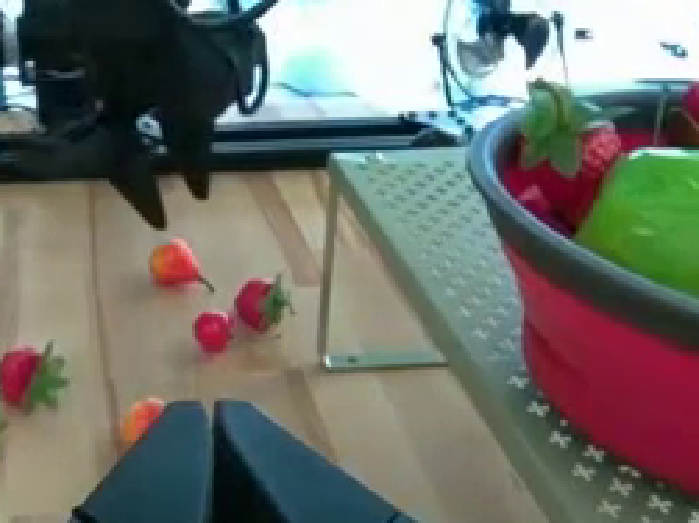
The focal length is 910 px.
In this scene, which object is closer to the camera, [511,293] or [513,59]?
[511,293]

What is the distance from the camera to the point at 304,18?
12.824 feet

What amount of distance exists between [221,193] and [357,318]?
0.21m

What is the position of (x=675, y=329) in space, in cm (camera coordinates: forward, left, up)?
(24.0, -7.6, -1.7)

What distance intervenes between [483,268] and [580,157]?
0.09 m

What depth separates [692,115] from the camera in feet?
1.23

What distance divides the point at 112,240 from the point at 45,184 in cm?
12.4

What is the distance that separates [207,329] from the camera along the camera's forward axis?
56.4cm

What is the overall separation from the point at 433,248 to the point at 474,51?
3146 mm

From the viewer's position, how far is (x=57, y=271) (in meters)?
0.64

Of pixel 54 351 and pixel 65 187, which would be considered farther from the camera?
pixel 65 187

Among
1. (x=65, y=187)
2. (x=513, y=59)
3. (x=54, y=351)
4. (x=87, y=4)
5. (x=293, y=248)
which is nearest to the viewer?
(x=87, y=4)

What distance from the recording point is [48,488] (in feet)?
1.46

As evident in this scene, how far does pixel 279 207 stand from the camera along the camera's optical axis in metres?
0.76

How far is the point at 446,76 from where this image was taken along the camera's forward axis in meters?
3.45

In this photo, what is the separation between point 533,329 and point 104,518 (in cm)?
25.9

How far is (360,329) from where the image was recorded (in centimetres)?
61.3

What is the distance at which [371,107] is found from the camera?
0.94 m

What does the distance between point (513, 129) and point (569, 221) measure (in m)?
0.04

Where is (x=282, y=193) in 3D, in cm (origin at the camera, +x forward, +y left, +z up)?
(78.6, 5.9, 5.8)

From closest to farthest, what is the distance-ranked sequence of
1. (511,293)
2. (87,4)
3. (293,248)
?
(511,293)
(87,4)
(293,248)

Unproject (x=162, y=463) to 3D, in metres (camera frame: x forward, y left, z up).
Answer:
(0.084, 0.018, -0.019)
